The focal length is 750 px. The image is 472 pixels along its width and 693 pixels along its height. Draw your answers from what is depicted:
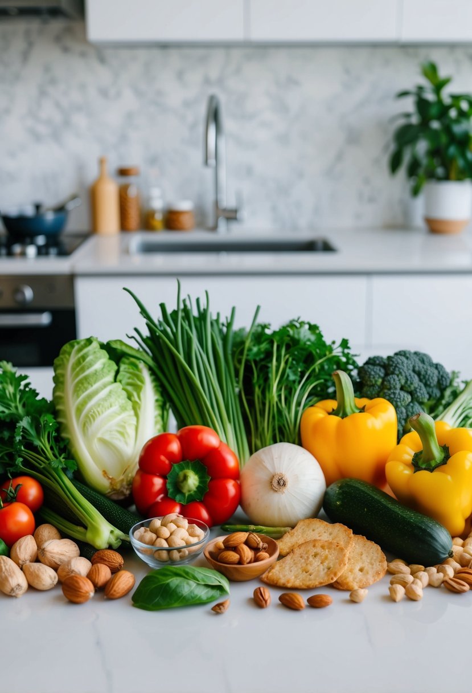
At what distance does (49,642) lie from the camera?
857mm

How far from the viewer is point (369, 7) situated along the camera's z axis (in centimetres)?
284

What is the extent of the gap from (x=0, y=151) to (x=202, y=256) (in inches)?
46.9

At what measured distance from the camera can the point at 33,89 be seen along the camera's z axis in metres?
3.35

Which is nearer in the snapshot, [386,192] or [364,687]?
[364,687]

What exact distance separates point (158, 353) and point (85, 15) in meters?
2.26

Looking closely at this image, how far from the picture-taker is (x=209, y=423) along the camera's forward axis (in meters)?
1.24

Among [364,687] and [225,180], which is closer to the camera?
[364,687]

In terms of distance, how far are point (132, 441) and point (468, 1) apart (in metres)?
2.44

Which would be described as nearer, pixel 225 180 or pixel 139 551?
pixel 139 551

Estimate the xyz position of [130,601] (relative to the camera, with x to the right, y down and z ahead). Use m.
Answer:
(-0.13, 0.32, 0.94)

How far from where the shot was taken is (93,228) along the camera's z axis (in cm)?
342

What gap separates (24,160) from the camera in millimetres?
3410

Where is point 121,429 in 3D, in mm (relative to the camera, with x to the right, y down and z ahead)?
(-183, 133, 1192)

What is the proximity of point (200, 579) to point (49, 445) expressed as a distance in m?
0.34

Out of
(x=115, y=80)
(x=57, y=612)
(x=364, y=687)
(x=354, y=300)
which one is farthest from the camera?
(x=115, y=80)

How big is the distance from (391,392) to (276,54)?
2.47 m

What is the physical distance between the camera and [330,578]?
3.13 ft

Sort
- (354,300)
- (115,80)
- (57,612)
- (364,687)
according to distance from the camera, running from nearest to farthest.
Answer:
1. (364,687)
2. (57,612)
3. (354,300)
4. (115,80)

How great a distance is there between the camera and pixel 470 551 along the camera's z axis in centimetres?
102

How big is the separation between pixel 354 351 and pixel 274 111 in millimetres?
1881

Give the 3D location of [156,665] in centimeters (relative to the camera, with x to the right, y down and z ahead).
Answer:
(-9, 35, 81)

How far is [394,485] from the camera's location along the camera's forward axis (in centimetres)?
109
